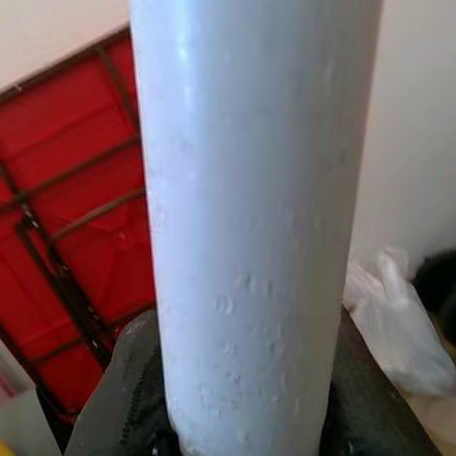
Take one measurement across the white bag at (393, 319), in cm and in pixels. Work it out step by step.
Actual size ≈ 28.7 cm
Edge pixels: (374, 275), (425, 394)
Size in pixels = √((425 − 374)² + (394 − 275)²) = 129 px
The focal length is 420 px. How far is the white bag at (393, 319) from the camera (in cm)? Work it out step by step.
Depth = focal length × actual size / size in pixels = 420 × 28.7 / 129 = 93.4 cm
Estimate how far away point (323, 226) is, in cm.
5.8
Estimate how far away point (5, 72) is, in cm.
88.9
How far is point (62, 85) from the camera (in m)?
0.900
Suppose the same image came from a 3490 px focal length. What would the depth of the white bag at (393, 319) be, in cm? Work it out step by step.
Depth = focal length × actual size / size in pixels = 3490 × 28.7 / 129 = 776.5 cm
